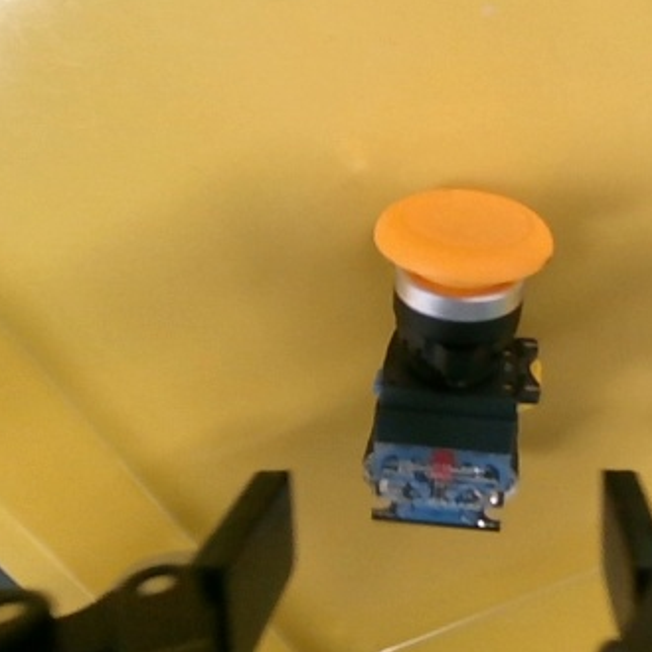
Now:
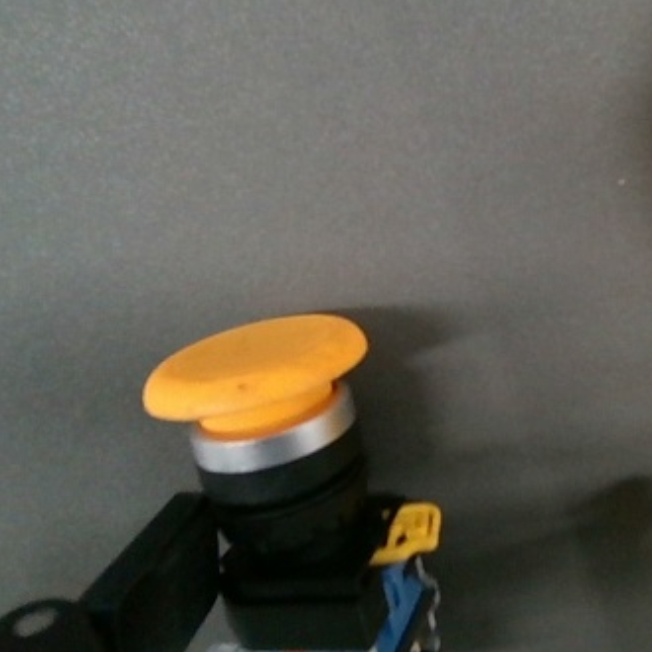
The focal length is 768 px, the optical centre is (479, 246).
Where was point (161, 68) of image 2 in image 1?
out of view
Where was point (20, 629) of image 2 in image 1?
on the gripper
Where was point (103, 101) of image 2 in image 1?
out of view
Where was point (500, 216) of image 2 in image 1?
out of view
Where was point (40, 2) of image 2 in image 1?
out of view
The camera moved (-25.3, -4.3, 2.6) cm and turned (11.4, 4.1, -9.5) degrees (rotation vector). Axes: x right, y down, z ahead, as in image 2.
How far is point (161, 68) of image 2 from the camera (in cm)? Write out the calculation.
Match in image 1: out of view, so can't triangulate
Estimated depth ≈ 14.6 cm
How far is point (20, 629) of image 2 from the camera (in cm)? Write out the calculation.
Match in image 1: it moves with the camera, so can't triangulate
Estimated depth ≈ 10.2 cm
